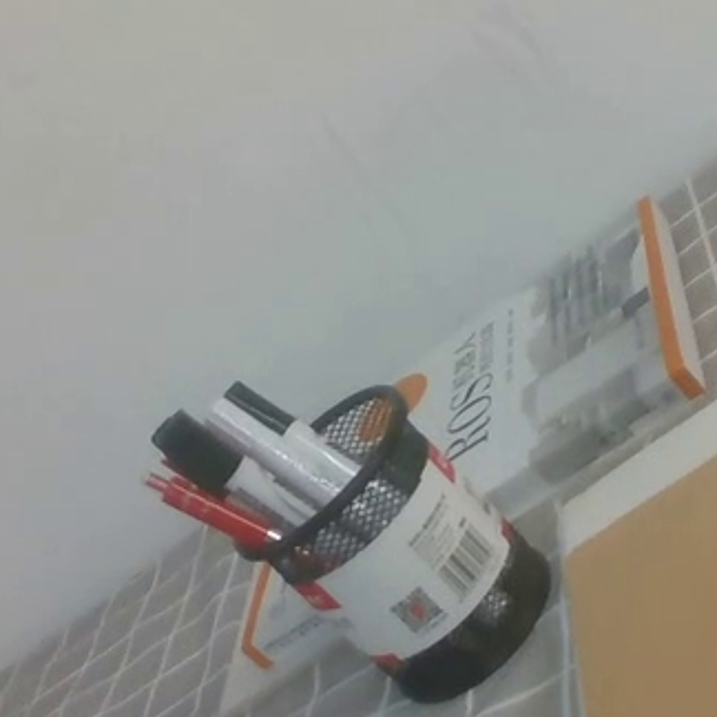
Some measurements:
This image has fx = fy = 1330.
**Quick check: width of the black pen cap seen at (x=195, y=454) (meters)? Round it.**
0.02

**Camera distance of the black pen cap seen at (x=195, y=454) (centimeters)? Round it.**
51

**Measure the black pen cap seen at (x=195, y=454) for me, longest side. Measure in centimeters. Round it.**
3

